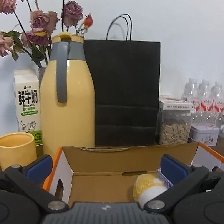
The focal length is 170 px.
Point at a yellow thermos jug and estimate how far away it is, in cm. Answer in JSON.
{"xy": [67, 103], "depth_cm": 35.7}
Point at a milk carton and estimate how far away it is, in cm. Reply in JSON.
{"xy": [27, 103], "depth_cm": 44.9}
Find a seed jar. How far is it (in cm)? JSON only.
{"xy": [175, 126], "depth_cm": 49.9}
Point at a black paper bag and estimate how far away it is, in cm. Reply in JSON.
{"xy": [126, 91], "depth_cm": 50.0}
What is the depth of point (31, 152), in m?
0.34
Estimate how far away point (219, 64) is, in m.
0.57
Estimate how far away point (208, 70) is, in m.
0.58
